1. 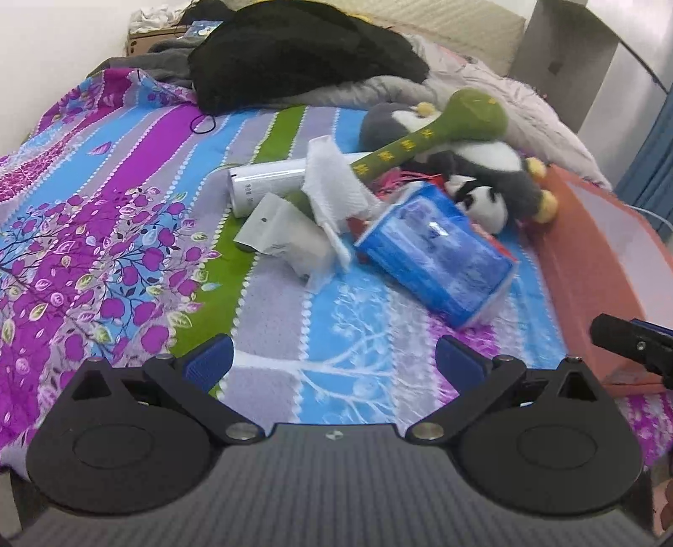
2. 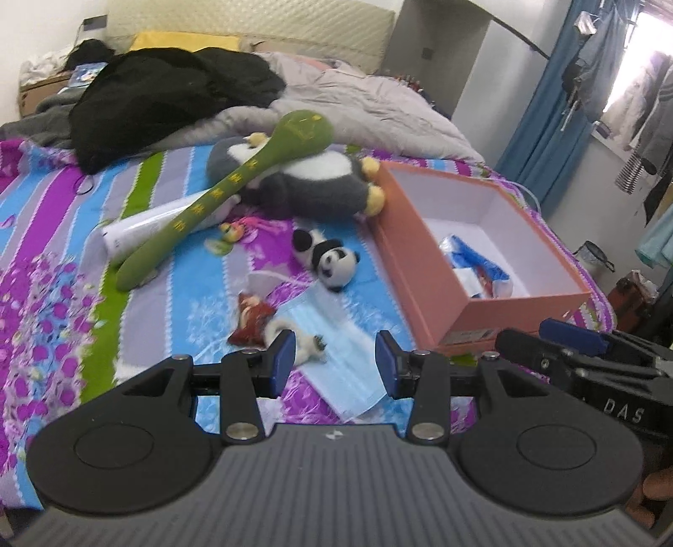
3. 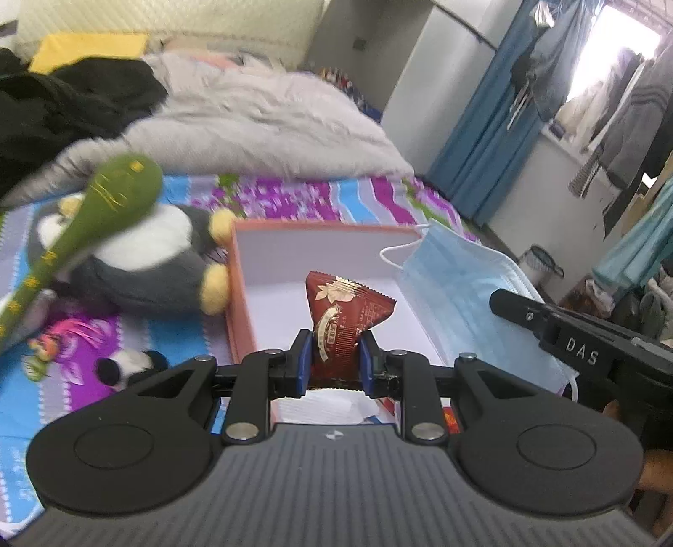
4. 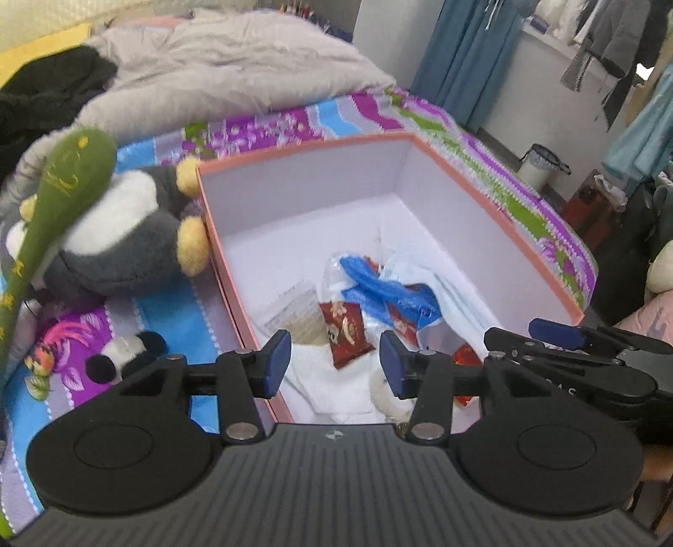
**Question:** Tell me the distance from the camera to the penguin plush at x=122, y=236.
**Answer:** Roughly 256 millimeters.

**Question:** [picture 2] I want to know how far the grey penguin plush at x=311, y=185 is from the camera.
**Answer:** Estimated at 490 millimeters.

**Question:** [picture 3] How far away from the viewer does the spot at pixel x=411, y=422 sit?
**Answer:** The depth is 63 millimeters.

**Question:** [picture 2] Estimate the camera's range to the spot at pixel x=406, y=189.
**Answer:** About 599 millimeters from the camera.

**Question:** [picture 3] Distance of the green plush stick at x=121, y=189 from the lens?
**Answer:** Looks like 293 millimeters.

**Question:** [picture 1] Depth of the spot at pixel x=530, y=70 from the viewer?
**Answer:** The spot at pixel x=530, y=70 sits about 1511 millimeters away.

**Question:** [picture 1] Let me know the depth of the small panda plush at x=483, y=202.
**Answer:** The small panda plush at x=483, y=202 sits about 307 millimeters away.

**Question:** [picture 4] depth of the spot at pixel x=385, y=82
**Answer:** The camera is 799 millimeters from the spot at pixel x=385, y=82.

